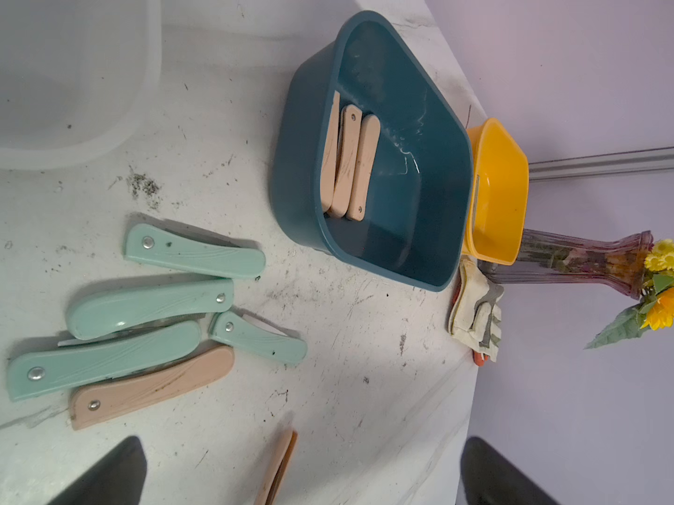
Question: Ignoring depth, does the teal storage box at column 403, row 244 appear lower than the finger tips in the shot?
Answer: no

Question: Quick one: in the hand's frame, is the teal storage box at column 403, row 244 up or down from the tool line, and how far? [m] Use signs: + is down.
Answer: 0.055

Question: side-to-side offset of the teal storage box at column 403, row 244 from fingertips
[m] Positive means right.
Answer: 0.119

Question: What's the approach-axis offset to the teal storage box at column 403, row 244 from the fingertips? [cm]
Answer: 30.3

